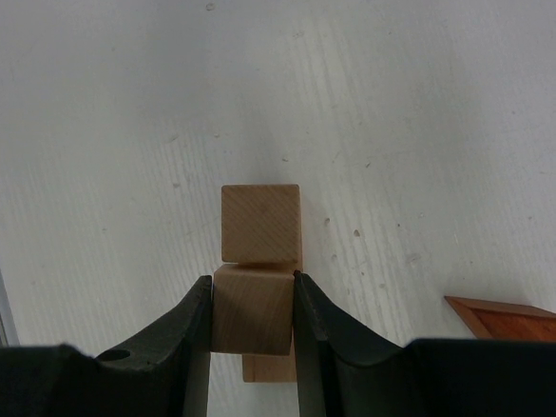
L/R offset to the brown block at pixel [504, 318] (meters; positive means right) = +0.100
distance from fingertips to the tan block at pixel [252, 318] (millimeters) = 18
